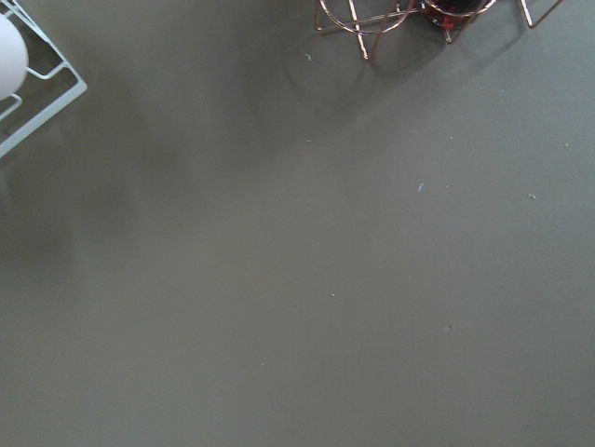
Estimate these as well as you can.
The z-distance from the camera to the spot at pixel <393, 113> is 43.9 cm.
The straight-line distance between the spot at pixel <304, 295> and the spot at pixel <501, 34> is 33.7 cm.
The camera sees the spot at pixel <567, 207> at a depth of 43.2 cm.
The real-world distance between the spot at pixel <531, 290> and the spot at pixel <393, 113> is approximately 22.1 cm.
The camera depth at the spot at pixel <113, 258> is 42.1 cm.
Measured from the camera, the spot at pixel <531, 290> is 42.3 cm away.
Taking depth into account, the spot at pixel <113, 258> and the spot at pixel <273, 200> are 16.5 cm apart.
The camera's distance to the spot at pixel <304, 295> comes out to 42.0 cm.
